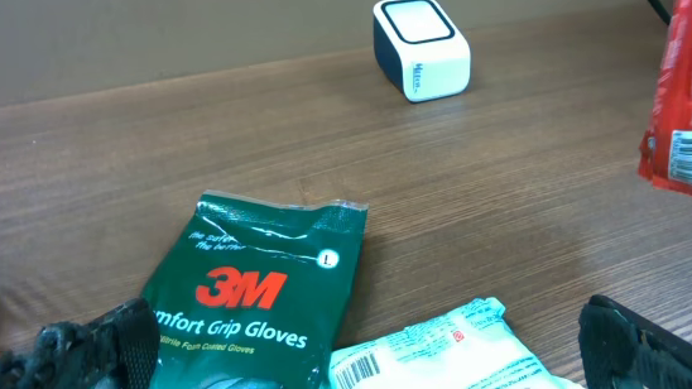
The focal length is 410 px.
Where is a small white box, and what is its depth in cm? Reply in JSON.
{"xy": [422, 48], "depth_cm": 46.1}
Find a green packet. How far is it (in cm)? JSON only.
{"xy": [248, 288], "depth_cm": 26.1}
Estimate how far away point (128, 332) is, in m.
0.08
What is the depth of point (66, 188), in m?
0.37
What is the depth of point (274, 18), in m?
0.56
